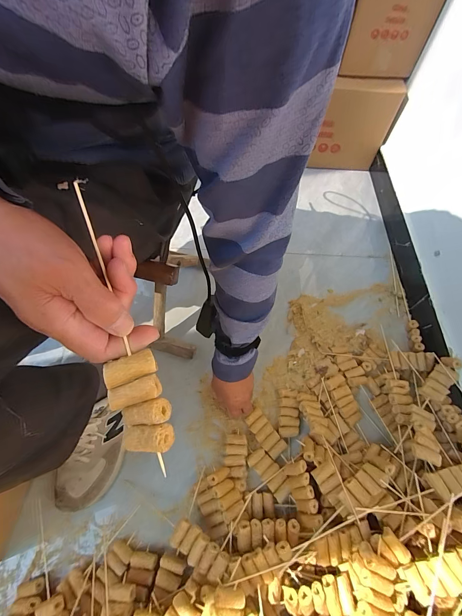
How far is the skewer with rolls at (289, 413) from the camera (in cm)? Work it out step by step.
Edges: (289, 389), (289, 438)
Real size ≈ 10.0 cm
Size in the image = 438 - 389 = 49 px
Focal length ≈ 290 px
Depth = focal length · real size / size in the image = 290 · 10.0 / 49 = 59.2 cm
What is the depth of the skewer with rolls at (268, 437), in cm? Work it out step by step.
Edges: (249, 414), (280, 455)
Real size ≈ 9.8 cm
Size in the image = √((280 - 249)² + (455 - 414)²) = 51 px
Depth = focal length · real size / size in the image = 290 · 9.8 / 51 = 55.7 cm
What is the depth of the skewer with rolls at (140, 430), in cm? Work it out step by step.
Edges: (73, 181), (166, 477)
Real size ≈ 23.9 cm
Size in the image = √((166 - 73)² + (477 - 181)²) = 310 px
Depth = focal length · real size / size in the image = 290 · 23.9 / 310 = 22.4 cm
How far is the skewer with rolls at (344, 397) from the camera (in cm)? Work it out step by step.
Edges: (331, 376), (354, 424)
Real size ≈ 10.8 cm
Size in the image = √((354 - 331)² + (424 - 376)²) = 53 px
Depth = focal length · real size / size in the image = 290 · 10.8 / 53 = 59.1 cm
